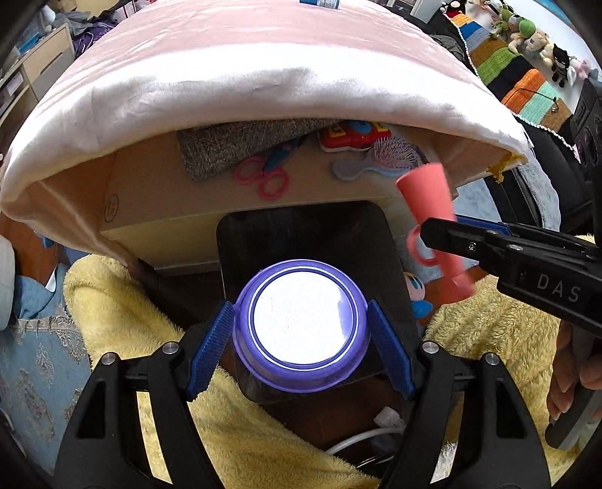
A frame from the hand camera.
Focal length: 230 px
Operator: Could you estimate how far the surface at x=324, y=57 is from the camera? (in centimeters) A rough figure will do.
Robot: Approx. 10 cm
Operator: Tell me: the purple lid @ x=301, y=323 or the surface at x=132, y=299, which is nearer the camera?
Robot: The purple lid @ x=301, y=323
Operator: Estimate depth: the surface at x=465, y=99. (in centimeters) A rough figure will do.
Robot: Approx. 13 cm
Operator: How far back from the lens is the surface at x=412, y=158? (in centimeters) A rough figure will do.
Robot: Approx. 29 cm
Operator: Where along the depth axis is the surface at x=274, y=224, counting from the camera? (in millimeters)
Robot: Approx. 240 mm
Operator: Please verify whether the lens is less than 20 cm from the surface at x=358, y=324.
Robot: Yes
